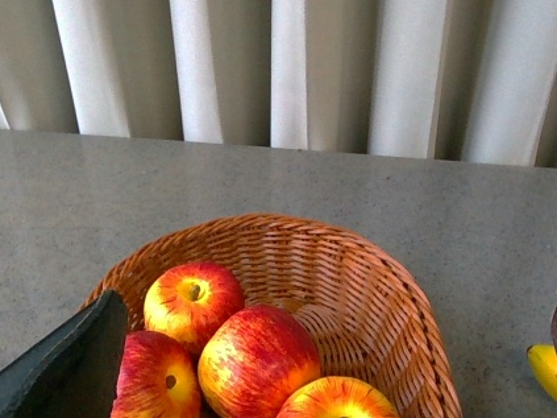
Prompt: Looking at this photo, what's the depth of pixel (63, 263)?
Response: Its depth is about 0.505 m.

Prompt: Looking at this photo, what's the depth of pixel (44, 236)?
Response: Its depth is about 0.541 m.

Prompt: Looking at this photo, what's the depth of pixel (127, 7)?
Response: Its depth is about 0.634 m.

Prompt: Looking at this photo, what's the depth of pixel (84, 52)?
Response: Its depth is about 0.654 m.

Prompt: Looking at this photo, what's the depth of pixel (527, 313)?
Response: Its depth is about 0.449 m.

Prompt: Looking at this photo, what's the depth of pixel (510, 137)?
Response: Its depth is about 0.657 m.

